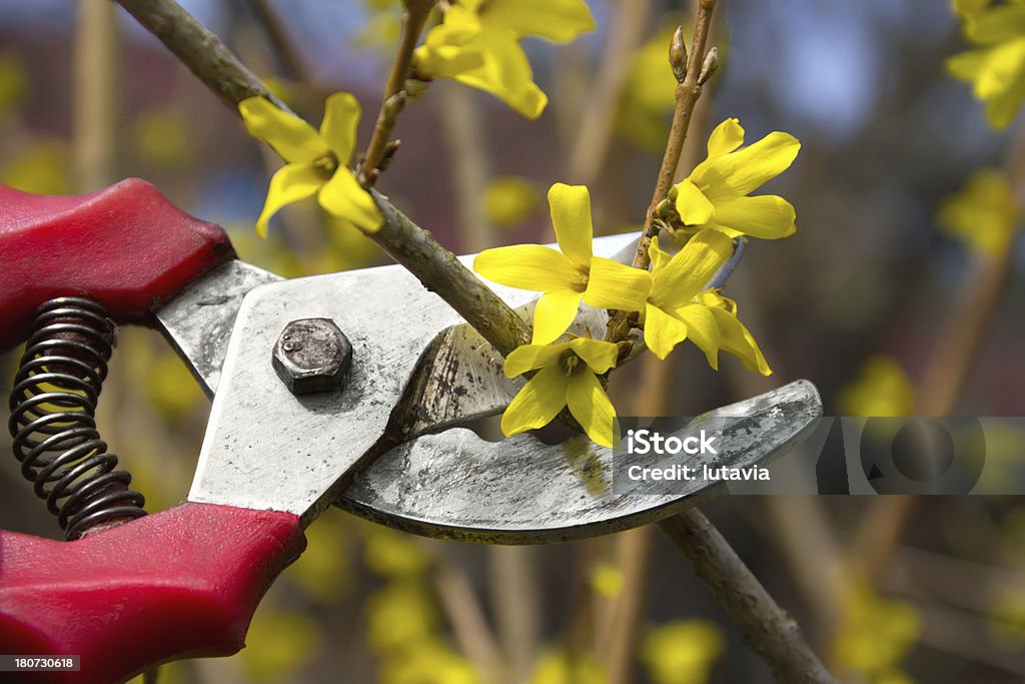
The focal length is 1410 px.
Do you know how wide the shear pivot bolt is? Tell me briefly.
Just about 1.3 cm.
how wide would u say the yellow forsythia flower at [566, 268] is
Tell me briefly.
roughly 2.8 cm
The coil spring width? Tell me briefly.
The coil spring: about 1.4 cm.
open gripper how much for the yellow petal at [530, 268]? Tell me briefly.
0.6 cm, roughly.
What would a ruler say the yellow petal at [530, 268] is, lengthwise? Tell me briefly.
1.6 cm end to end.
What's the camera's distance to the coil spring? Answer in a sentence.
It's 22.4 cm away.
What's the physical length of the metal blade at [558, 479]? Tell me briefly.
Roughly 7.5 cm.
Which of the shear pivot bolt and the yellow petal at [530, 268] is the camera farther from? Answer in a sentence.
The shear pivot bolt is the more distant one.
